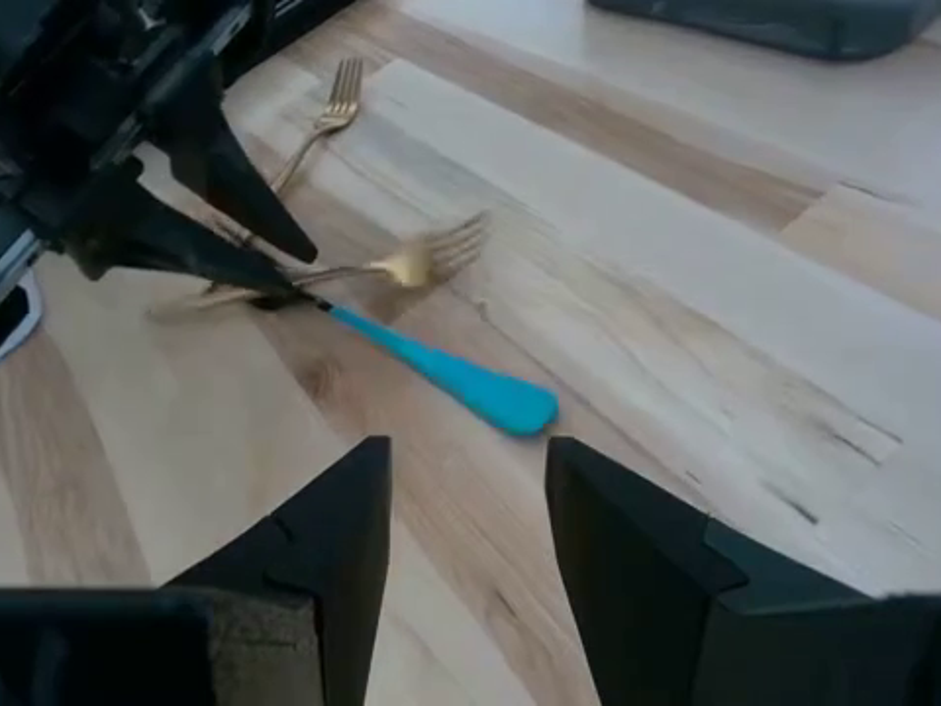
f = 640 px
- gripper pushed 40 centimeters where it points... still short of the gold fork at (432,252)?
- No.
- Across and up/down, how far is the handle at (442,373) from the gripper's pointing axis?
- 0.1 centimeters to the right, 3.9 centimeters down.
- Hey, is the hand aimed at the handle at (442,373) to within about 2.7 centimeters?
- No.
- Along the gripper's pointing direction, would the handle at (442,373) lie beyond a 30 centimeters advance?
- No.
